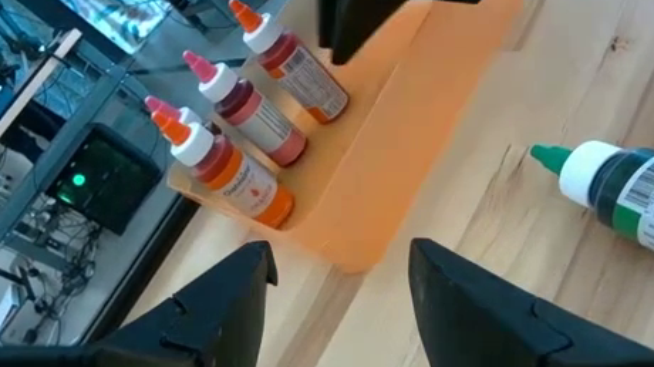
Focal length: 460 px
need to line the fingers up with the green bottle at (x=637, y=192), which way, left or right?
Right
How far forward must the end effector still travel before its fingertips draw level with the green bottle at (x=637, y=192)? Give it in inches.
Approximately 2.3 inches
